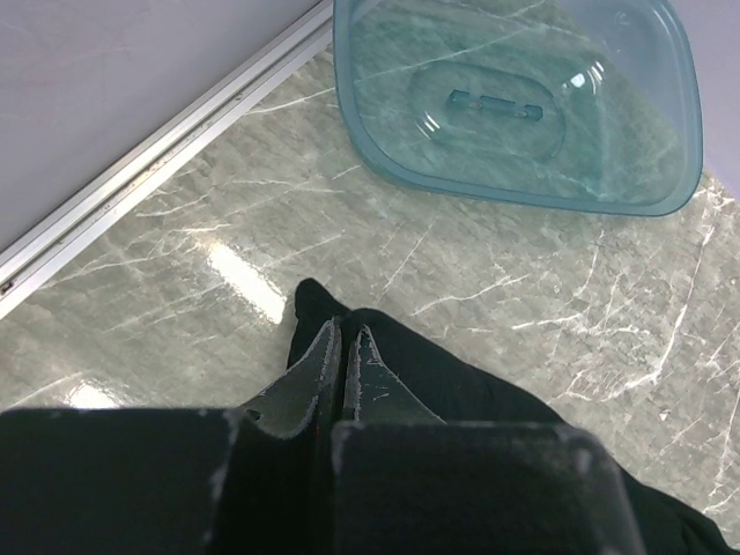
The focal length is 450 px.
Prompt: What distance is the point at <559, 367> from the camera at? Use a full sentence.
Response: The point at <559, 367> has a depth from the camera of 437 millimetres.

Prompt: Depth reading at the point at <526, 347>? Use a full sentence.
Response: The estimated depth of the point at <526, 347> from the camera is 431 millimetres.

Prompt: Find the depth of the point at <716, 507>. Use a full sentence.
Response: Measured from the camera, the point at <716, 507> is 465 millimetres away.

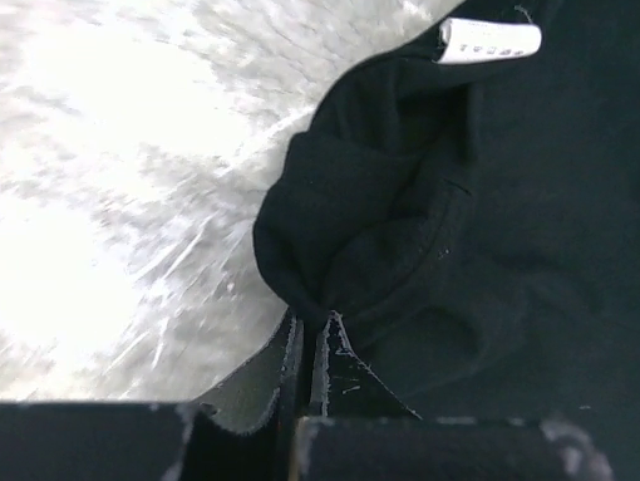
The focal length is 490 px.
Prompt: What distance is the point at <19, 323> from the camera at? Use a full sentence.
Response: The point at <19, 323> has a depth from the camera of 179 millimetres.

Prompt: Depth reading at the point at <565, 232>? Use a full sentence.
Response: The estimated depth of the point at <565, 232> from the camera is 228 millimetres.

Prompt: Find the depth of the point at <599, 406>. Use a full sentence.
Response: Measured from the camera, the point at <599, 406> is 239 millimetres away.

